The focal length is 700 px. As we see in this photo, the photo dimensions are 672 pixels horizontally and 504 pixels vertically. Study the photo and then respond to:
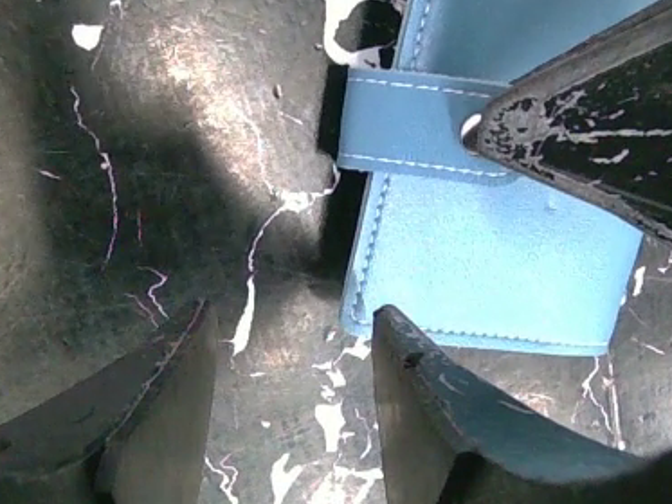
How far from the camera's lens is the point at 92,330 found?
155mm

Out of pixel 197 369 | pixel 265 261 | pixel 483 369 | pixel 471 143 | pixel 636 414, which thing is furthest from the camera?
pixel 636 414

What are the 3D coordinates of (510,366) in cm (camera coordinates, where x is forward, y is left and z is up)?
(20.1, -4.9, -3.2)

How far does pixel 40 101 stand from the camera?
0.139m

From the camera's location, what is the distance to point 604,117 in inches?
4.53

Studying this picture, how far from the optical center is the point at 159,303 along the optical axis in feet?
0.522

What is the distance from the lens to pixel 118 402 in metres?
0.090

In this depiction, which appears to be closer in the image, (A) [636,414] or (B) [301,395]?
(B) [301,395]

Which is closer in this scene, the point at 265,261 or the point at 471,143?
the point at 471,143

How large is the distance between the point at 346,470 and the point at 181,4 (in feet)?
0.410

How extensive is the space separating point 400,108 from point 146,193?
58mm

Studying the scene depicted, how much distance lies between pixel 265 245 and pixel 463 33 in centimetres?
6.4

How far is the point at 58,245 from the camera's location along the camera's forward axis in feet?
0.485

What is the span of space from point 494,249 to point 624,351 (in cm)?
7.6

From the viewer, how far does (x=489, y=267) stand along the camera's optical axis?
167 mm

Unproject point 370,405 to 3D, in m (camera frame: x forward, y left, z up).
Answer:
(0.188, -0.009, -0.041)

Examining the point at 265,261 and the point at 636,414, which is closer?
the point at 265,261

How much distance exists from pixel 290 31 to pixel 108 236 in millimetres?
60

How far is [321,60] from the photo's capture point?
0.157 m

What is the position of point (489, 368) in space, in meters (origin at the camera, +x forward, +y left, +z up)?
(0.198, -0.042, -0.032)

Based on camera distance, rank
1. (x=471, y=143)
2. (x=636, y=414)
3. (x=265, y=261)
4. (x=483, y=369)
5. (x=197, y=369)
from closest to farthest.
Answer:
(x=197, y=369) → (x=471, y=143) → (x=265, y=261) → (x=483, y=369) → (x=636, y=414)

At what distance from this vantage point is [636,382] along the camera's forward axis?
0.220m

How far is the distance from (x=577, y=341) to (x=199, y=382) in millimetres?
101
